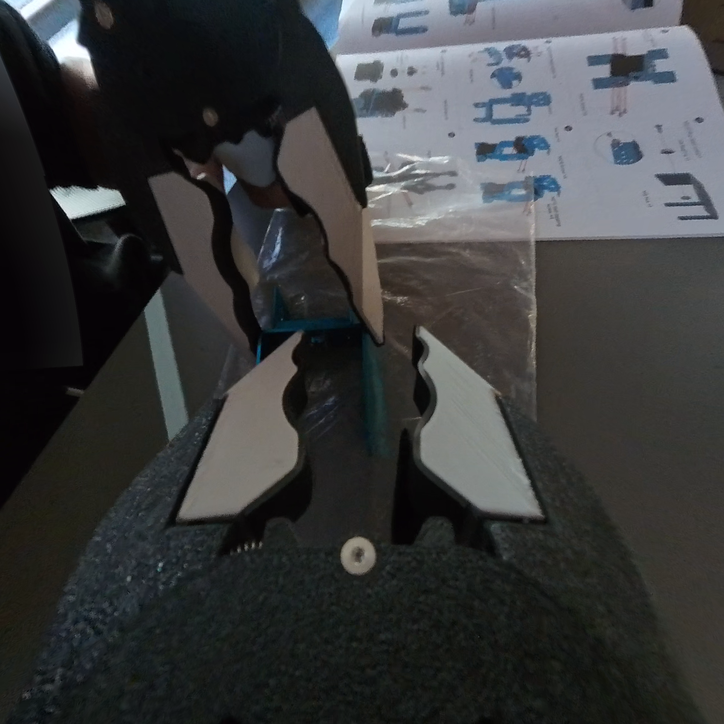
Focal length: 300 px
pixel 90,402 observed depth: 17.7 cm
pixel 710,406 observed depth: 15.6 cm
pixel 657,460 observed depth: 14.9 cm
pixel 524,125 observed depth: 23.2 cm
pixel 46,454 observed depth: 16.8 cm
